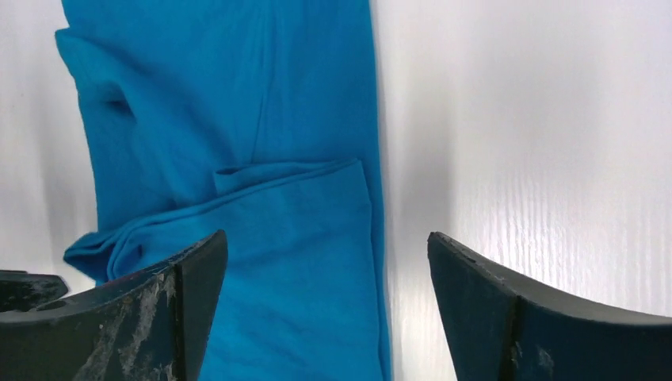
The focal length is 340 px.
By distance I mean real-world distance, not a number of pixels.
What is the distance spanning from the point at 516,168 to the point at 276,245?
14.9 centimetres

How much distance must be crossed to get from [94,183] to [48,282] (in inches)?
3.82

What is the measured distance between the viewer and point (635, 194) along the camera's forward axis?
0.172m

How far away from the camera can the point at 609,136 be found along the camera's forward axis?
6.83 inches

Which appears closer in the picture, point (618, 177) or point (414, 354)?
point (618, 177)

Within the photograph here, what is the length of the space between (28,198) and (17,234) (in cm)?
3.5

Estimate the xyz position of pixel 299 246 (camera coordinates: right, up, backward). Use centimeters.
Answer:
(-2.3, -3.4, -21.9)

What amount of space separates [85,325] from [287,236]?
0.520ft

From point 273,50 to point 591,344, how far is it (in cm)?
21.4

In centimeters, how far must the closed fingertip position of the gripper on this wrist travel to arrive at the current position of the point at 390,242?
6.9

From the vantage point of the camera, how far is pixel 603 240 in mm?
176

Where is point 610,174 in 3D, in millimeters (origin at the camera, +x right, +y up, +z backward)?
(141, 10, -174)

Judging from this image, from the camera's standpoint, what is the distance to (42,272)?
0.287m

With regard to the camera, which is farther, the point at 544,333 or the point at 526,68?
the point at 526,68

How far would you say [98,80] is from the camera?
234 millimetres

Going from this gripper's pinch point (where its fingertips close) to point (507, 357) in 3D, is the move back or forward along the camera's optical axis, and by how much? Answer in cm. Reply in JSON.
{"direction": "back", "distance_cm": 6.6}

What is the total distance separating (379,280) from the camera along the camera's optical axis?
207mm

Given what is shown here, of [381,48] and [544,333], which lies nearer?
[544,333]

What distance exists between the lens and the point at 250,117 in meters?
0.223

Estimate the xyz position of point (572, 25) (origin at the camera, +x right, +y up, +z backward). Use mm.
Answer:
(123, 87, -176)

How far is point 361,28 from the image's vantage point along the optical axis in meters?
0.204

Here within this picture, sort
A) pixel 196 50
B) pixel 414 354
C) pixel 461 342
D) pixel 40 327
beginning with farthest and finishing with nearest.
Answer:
pixel 196 50, pixel 414 354, pixel 461 342, pixel 40 327

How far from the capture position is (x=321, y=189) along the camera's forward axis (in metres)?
0.211

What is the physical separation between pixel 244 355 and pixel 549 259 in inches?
7.86

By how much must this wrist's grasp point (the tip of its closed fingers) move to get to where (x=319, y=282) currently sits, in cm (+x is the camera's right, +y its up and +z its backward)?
(-0.7, -3.6, -6.8)

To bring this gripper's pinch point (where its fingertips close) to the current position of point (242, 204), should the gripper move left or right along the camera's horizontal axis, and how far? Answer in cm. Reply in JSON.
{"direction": "left", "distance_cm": 5.5}

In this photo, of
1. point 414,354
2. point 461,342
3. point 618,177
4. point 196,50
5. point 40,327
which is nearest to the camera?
point 40,327
